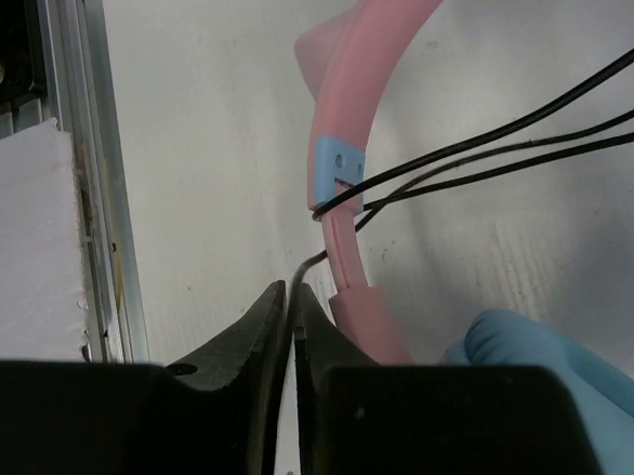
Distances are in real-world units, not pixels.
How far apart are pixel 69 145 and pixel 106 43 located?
0.078 metres

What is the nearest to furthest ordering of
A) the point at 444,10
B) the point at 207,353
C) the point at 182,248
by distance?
the point at 207,353 < the point at 444,10 < the point at 182,248

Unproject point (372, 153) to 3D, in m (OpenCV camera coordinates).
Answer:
(0.029, -0.045, 0.226)

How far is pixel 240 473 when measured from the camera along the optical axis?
0.208ft

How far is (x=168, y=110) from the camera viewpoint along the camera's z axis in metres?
0.270

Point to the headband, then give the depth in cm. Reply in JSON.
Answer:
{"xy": [340, 100], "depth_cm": 14.3}

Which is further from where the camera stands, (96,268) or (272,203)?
(96,268)

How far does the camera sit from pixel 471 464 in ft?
0.098

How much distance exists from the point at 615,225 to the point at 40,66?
1.232ft

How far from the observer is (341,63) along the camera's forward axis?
140mm

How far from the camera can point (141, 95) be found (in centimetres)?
27.8

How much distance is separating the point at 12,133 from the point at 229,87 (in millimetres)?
187

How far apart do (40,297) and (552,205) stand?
12.63 inches

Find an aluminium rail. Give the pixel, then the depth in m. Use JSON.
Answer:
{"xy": [80, 143], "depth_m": 0.298}

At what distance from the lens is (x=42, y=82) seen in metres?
0.305

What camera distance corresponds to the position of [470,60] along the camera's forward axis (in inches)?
8.45

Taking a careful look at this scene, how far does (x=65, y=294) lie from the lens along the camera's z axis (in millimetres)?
282

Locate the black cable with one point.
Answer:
(503, 149)

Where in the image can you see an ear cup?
(545, 359)

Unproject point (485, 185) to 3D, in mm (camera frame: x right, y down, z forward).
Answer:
(82, -25, 207)

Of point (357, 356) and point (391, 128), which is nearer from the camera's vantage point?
point (357, 356)
